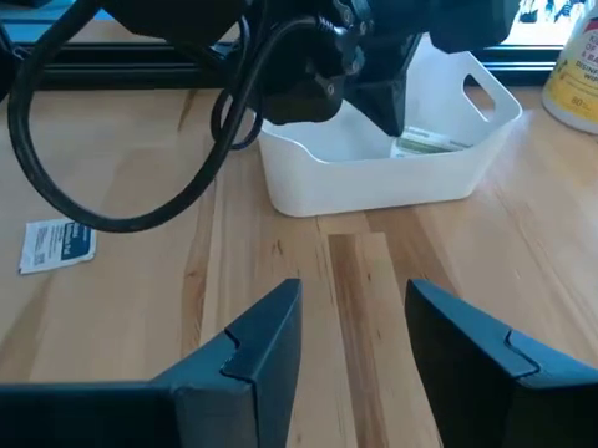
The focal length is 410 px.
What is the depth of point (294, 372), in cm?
9.1
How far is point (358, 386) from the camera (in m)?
0.235
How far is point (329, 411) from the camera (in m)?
0.224
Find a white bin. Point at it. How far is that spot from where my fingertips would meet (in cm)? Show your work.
Where the fingertips would meet: pixel (361, 295), depth ~ 10.9 cm
White bin: pixel (334, 174), depth ~ 29.1 cm
Forward = object depth - fingertip depth = 29.1 - 10.9 = 18.2 cm
Right of the fingertips ~ -0.2 cm
Down from the fingertips ~ -5.5 cm
Straight-line distance = sqrt(forward**2 + right**2 + down**2) = sqrt(18.2**2 + (-0.2)**2 + (-5.5)**2) = 19.0 cm
